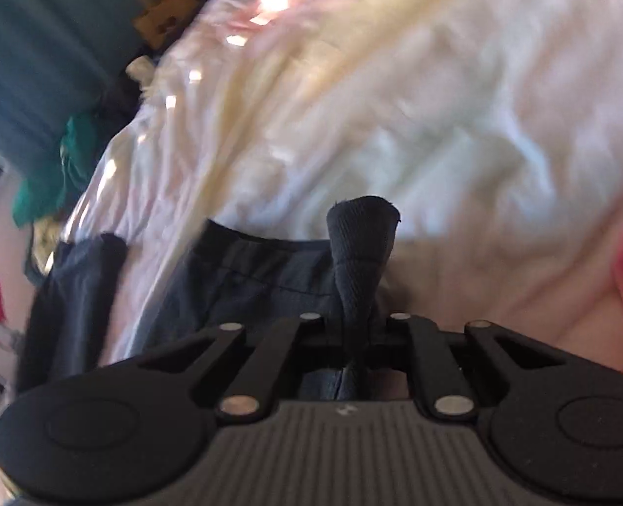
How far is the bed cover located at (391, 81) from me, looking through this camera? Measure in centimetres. About 22.1 cm
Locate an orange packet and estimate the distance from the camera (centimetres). I don't see an orange packet.
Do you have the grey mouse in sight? No
